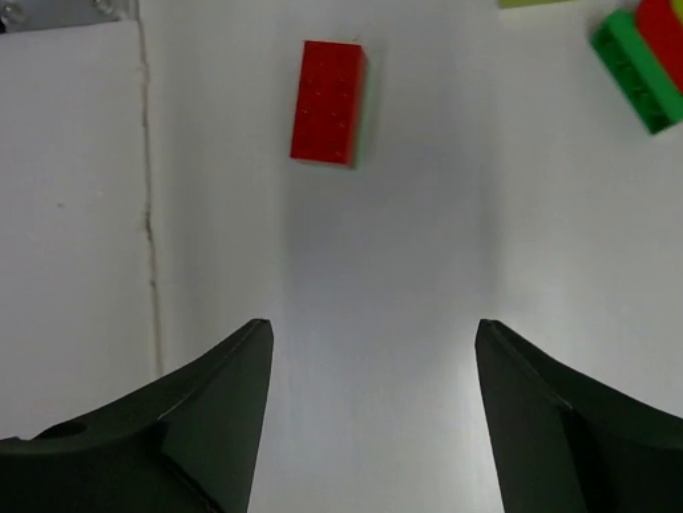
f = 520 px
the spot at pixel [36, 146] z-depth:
14 inches.
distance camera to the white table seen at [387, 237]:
12 inches.
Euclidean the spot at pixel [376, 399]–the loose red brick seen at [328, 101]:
7 inches.
